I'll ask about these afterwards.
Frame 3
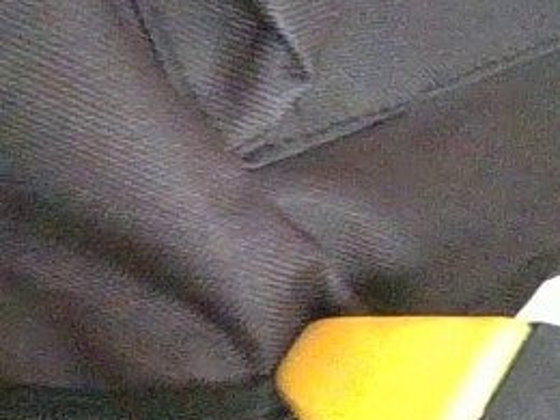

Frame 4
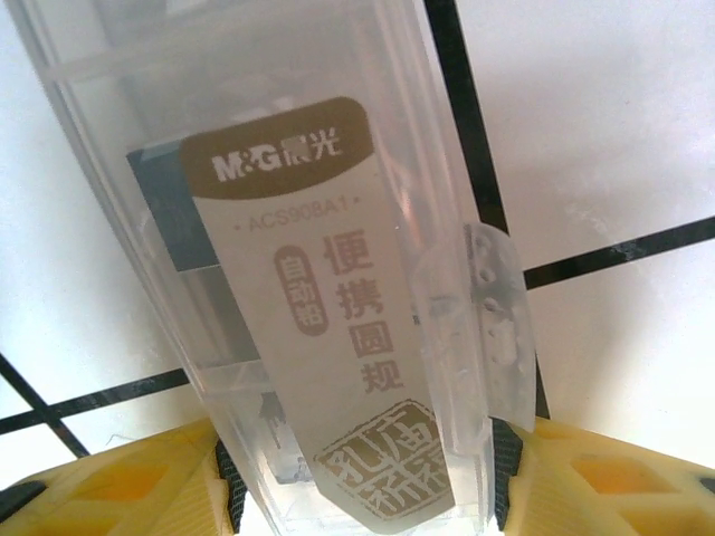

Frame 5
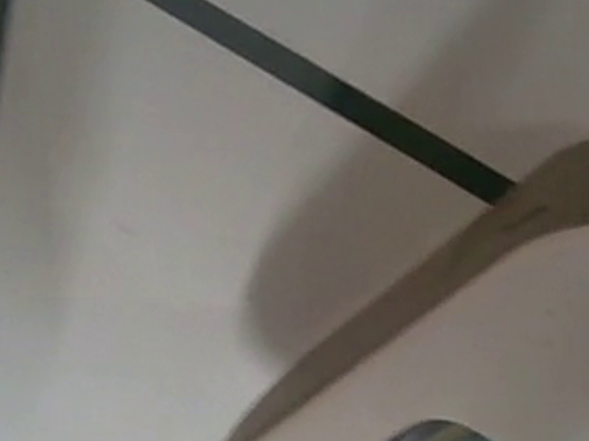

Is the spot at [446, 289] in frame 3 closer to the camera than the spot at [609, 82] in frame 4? no
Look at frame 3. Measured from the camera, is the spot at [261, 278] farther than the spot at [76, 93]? yes
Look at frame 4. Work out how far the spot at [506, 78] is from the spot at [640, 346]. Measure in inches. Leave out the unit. 2.2
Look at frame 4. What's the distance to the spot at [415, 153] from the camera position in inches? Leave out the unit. 2.5
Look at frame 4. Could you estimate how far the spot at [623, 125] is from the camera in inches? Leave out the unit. 2.5
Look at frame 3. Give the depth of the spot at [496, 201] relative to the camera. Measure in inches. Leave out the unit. 7.7
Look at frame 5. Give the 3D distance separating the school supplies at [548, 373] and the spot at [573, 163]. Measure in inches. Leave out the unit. 1.0
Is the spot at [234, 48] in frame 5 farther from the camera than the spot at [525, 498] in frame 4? yes
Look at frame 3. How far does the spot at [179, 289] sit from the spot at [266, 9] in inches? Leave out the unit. 2.0
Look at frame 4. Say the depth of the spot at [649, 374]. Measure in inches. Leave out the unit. 3.3
